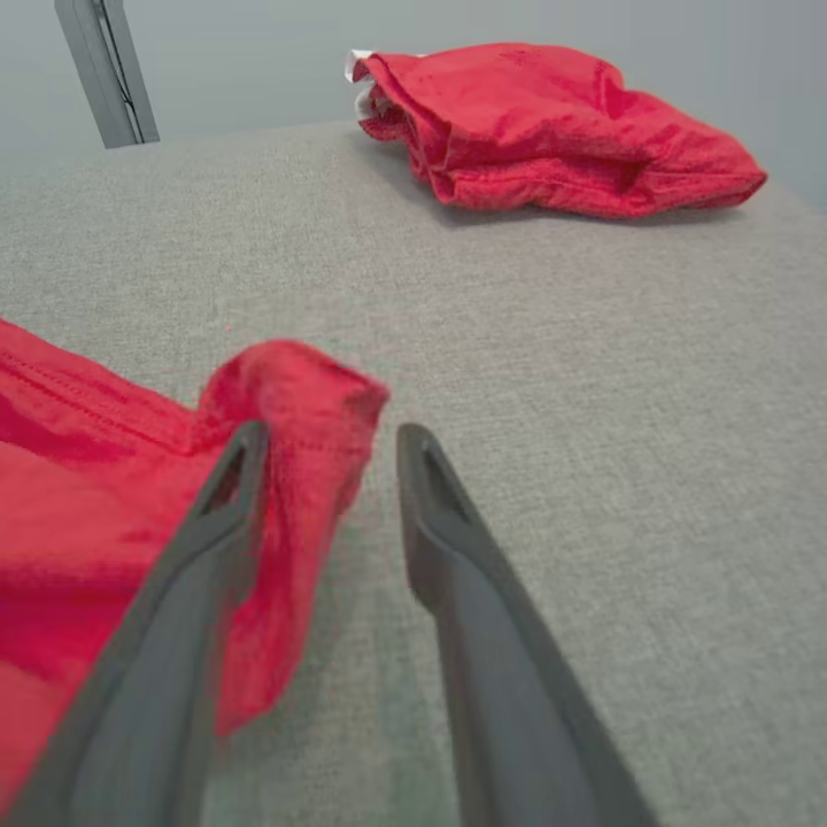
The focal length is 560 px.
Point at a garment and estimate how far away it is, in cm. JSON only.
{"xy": [522, 122], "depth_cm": 23.9}
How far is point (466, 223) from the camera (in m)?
0.255
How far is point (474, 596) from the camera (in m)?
0.075
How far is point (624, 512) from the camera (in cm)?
15.1
